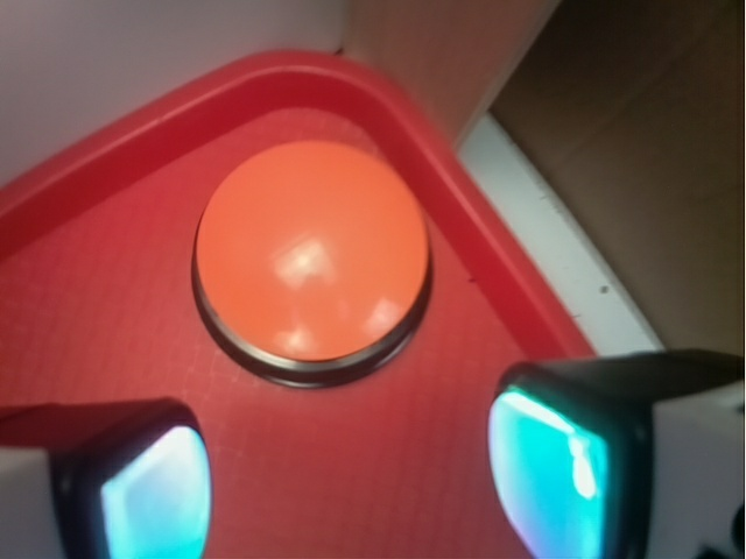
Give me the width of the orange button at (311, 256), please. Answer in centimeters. Around 7.0 cm across.
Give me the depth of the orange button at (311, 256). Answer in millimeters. It's about 113 mm away.
